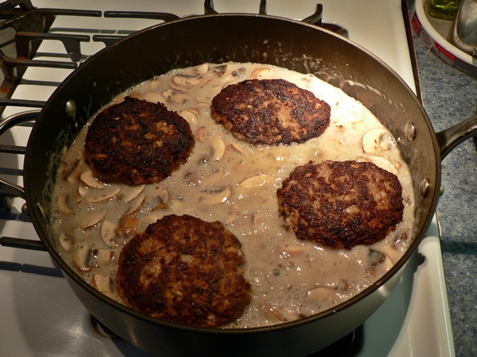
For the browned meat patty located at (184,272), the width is 0.100 meters.
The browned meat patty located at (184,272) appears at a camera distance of 0.506 meters.
